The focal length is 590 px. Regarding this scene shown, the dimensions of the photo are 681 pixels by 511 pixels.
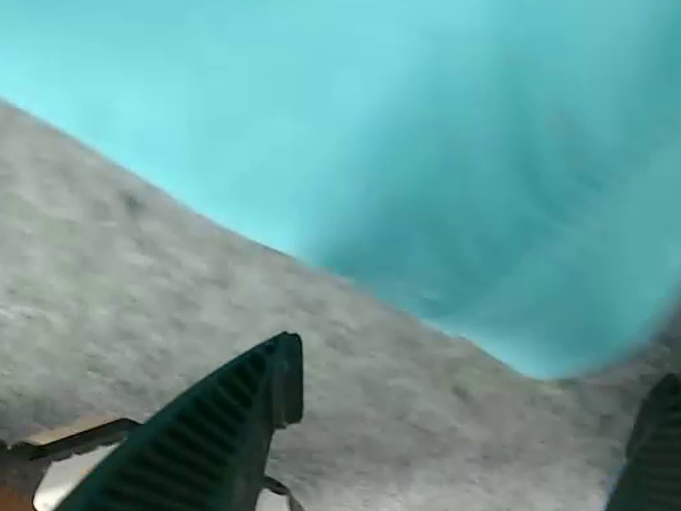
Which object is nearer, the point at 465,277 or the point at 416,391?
the point at 465,277

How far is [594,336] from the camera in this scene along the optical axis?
15.3cm

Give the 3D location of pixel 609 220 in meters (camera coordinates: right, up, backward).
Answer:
(0.060, 0.008, -0.133)

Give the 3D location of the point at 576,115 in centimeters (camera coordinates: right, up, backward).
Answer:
(4.7, 2.8, -11.9)

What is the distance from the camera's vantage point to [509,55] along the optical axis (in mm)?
114

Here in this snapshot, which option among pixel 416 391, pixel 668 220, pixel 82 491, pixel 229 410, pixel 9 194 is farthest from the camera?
pixel 416 391

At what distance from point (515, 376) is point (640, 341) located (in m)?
0.035

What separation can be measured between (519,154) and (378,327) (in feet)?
0.210

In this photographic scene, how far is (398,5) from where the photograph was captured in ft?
0.364

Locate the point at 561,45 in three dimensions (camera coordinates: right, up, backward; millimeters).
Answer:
(41, 39, -111)

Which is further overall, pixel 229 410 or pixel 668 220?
pixel 668 220

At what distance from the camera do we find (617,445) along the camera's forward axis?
7.26 inches

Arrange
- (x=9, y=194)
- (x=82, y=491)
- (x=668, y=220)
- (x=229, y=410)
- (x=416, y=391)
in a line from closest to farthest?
(x=82, y=491)
(x=229, y=410)
(x=668, y=220)
(x=9, y=194)
(x=416, y=391)

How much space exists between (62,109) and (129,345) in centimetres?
8.0

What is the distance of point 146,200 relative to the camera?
0.149 metres

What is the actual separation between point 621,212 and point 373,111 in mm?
59

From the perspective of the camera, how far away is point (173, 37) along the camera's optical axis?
0.399ft

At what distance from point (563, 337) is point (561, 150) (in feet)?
0.178

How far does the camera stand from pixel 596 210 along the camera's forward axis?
13.2 centimetres

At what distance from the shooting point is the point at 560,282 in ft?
0.477

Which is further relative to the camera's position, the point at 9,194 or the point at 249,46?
the point at 9,194

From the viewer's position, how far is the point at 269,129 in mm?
132

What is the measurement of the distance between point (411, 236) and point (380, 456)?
97mm
